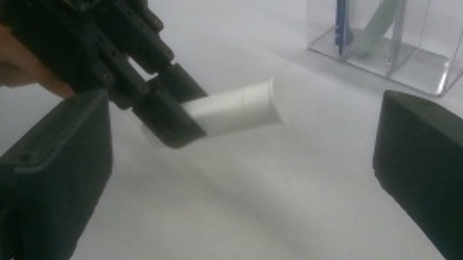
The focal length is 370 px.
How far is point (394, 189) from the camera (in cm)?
9.3
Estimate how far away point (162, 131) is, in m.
0.215
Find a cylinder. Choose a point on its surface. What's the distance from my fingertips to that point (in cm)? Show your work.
Where the fingertips would meet: pixel (238, 106), depth ≈ 11.2 cm
Cylinder: pixel (235, 109), depth ≈ 20.6 cm
Ahead = object depth - fingertip depth = 20.6 - 11.2 = 9.4 cm
Right of the fingertips ≈ 0.6 cm
Down from the fingertips ≈ 0.7 cm
Straight-line distance = √(ahead² + right² + down²) = √(9.4² + 0.6² + 0.7²) = 9.4 cm
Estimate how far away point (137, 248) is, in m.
0.223
